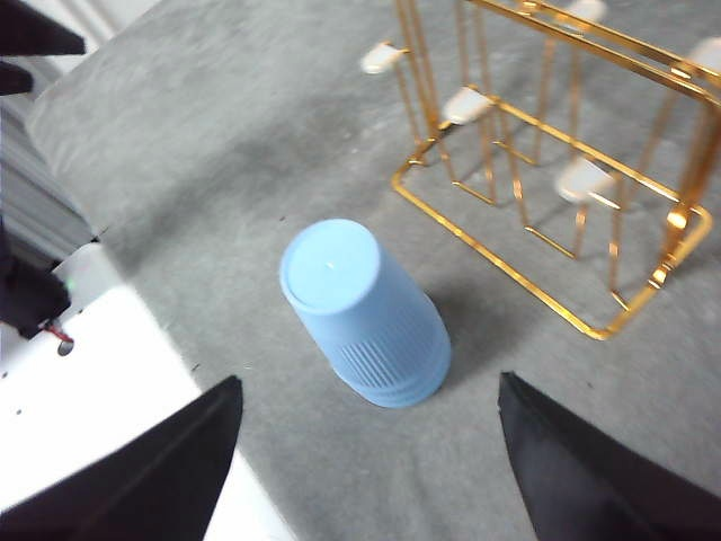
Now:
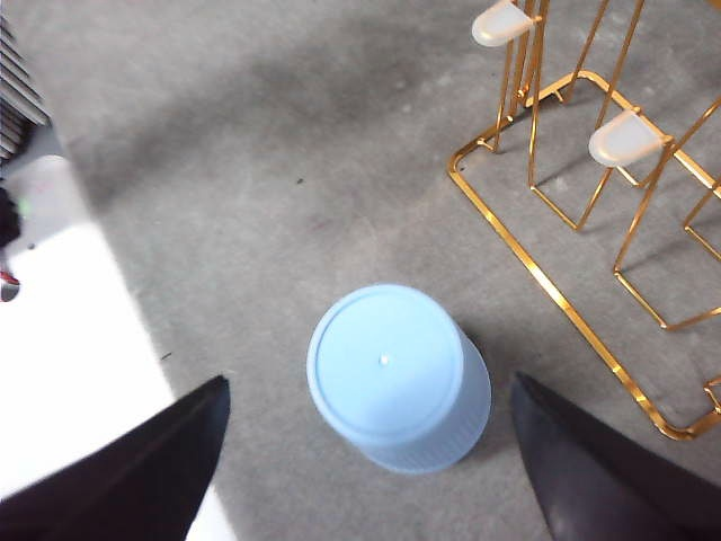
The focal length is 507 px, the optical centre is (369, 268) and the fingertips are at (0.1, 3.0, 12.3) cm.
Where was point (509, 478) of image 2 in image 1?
[476, 396]
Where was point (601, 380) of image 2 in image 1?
[532, 307]
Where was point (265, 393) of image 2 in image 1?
[276, 378]
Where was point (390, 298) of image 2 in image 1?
[332, 230]
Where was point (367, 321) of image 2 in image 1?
[319, 247]
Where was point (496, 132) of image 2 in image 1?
[423, 151]
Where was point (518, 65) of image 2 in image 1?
[421, 96]
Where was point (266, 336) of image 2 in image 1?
[271, 335]
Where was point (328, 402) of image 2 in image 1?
[303, 299]
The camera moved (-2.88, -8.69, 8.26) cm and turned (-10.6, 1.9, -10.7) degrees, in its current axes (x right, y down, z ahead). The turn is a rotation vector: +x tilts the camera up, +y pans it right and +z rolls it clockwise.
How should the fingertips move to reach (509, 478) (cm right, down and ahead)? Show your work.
Match in image 1: (476, 396)
Lens distortion: small
Without the rotation = (476, 396) rotated by (10.6, -1.9, 10.7) degrees = (439, 315)
Parallax in y = 315 − 478 = -163 px
Pixels from centre = 315 − 268 = 47 px
Depth = (focal length × move down − pixels from centre × move ahead) ÷ parallax = (507 × (-8.69) − 47 × 8.26) ÷ (-163) = (-4405.83 − 388.22) ÷ (-163) = -4794.05 ÷ (-163) = 29.4 cm
Right of the camera = (x − centre x) × depth ÷ focal length = (509 − 369) × 29.4 ÷ 507 = 8.1 cm
Down from the camera = (y − centre y) × depth ÷ focal length = (478 − 268) × 29.4 ÷ 507 = 12.2 cm
From the fingertips = (right, down, depth) − fingertips = (8.1, 12.2, 29.4) − (0.1, 3.0, 12.3) = (8.0, 9.2, 17.1) cm
Between the fingers? no
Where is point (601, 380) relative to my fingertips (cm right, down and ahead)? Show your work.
Match in image 1: (532, 307)
Lens distortion: small
Without the rotation = (532, 307) rotated by (10.6, -1.9, 10.7) degrees = (512, 241)
Parallax in y = 241 − 380 = -139 px
Pixels from centre = 241 − 268 = -27 px
Depth = (focal length × move down − pixels from centre × move ahead) ÷ parallax = (507 × (-8.69) − (-27) × 8.26) ÷ (-139) = (-4405.83 − (-223.02)) ÷ (-139) = -4182.81 ÷ (-139) = 30.1 cm
Right of the camera = (x − centre x) × depth ÷ focal length = (601 − 369) × 30.1 ÷ 507 = 13.8 cm
Down from the camera = (y − centre y) × depth ÷ focal length = (380 − 268) × 30.1 ÷ 507 = 6.6 cm
From the fingertips = (right, down, depth) − fingertips = (13.8, 6.6, 30.1) − (0.1, 3.0, 12.3) = (13.7, 3.6, 17.8) cm
Between the fingers? no
